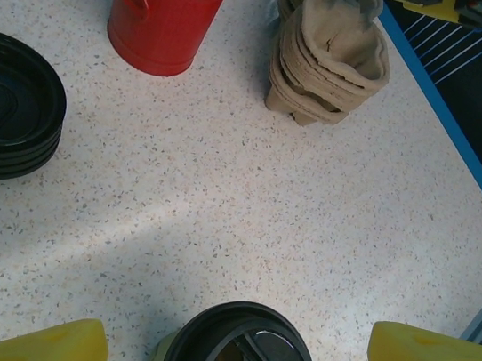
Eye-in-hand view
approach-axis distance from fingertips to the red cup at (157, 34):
269 mm
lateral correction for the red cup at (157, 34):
left
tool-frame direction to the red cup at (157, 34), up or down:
up
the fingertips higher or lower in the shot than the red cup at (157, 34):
lower
